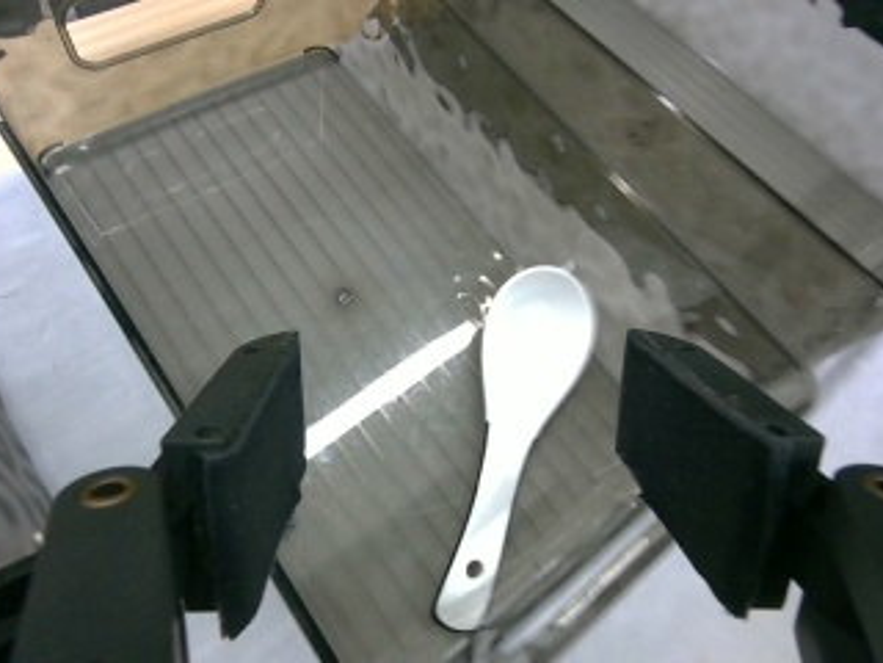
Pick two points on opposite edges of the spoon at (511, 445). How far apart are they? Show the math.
Physical size ≈ 13.4 cm
Edges: (465, 629), (555, 270)
Apparent size = √((555 − 465)² + (629 − 270)²) = 370 px
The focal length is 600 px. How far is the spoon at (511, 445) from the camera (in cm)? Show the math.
Distance = focal length × physical size / apparent size = 600 × 13.4 / 370 = 21.7 cm
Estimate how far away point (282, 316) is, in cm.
23.8
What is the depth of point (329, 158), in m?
0.275
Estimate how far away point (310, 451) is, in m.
0.217
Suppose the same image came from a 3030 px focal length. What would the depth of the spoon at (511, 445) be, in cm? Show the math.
Distance = focal length × physical size / apparent size = 3030 × 13.4 / 370 = 109.7 cm
